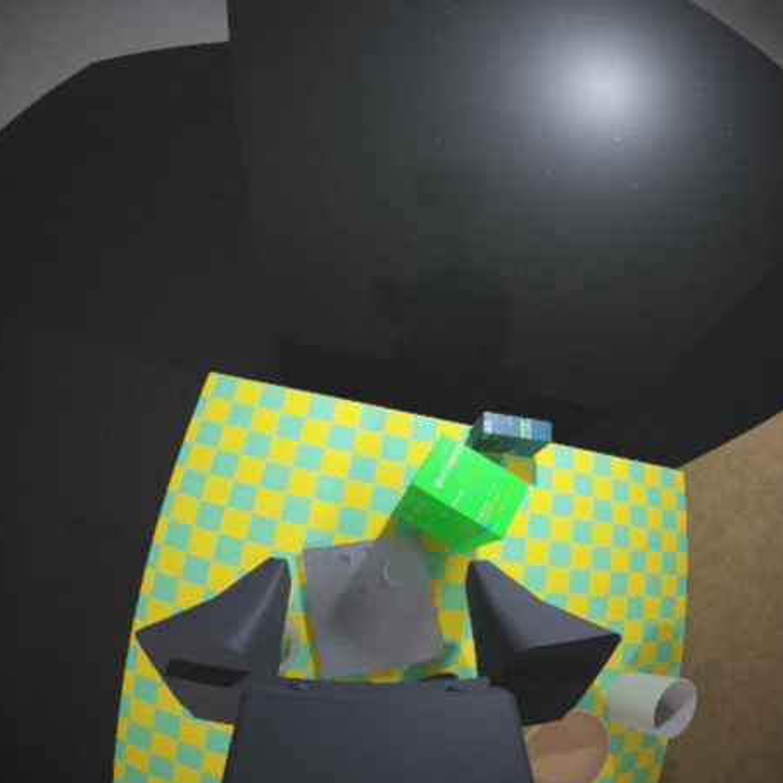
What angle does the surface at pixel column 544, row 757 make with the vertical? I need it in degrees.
90

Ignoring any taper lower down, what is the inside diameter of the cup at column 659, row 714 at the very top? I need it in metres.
0.08

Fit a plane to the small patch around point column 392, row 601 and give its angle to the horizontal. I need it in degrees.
0

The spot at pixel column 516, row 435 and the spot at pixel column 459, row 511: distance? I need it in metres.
0.18

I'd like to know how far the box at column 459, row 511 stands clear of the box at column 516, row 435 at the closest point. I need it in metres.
0.07

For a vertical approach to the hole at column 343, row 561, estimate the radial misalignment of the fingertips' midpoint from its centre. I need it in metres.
0.03

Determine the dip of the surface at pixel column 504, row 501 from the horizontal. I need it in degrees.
0

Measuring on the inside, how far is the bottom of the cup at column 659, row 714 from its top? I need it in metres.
0.11

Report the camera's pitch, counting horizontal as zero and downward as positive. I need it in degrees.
62

